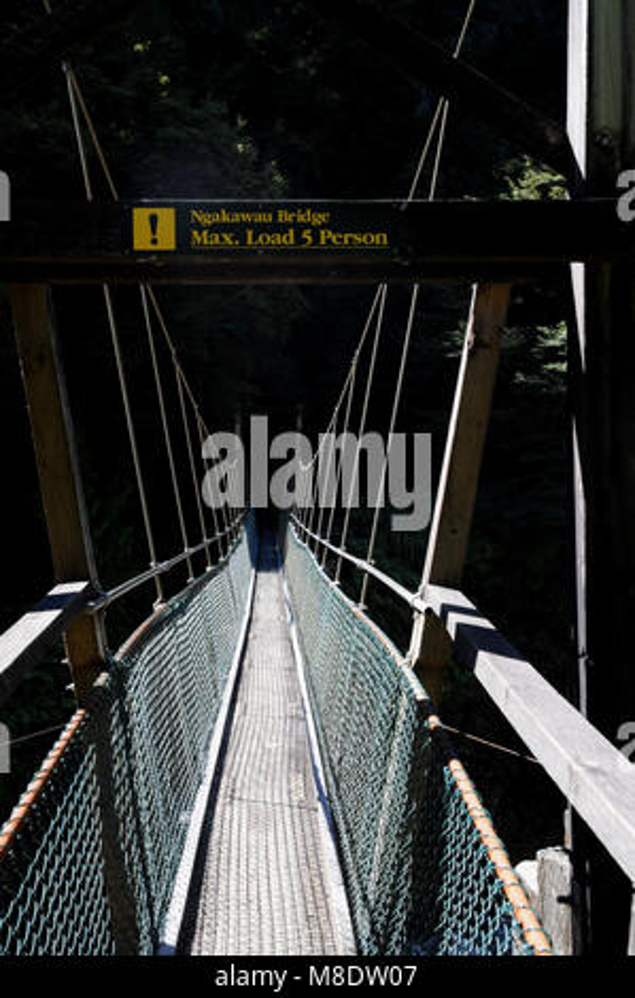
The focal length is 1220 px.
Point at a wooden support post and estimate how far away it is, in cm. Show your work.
Location: (461, 476)
Edges: (432, 697), (491, 285)
Size in the image = sqrt((491 - 432)^2 + (697 - 285)^2) = 416 px
True size: about 153.6 cm
Depth = focal length * true size / size in the image = 1220 * 153.6 / 416 = 450.5 cm
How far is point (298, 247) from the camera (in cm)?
418.1
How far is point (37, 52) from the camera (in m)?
4.37
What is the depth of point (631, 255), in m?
4.09
